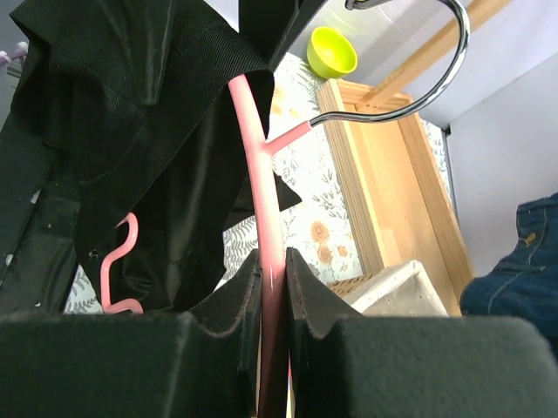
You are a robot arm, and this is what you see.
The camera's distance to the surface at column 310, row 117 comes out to 26 in.
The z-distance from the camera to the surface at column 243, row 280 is 4 in.
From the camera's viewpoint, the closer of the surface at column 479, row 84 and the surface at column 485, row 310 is the surface at column 485, row 310.
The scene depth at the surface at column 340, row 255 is 23 in.
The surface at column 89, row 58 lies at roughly 7 in from the camera.
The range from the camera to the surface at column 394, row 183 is 28 in.
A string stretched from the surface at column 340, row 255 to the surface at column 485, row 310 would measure 9 in.
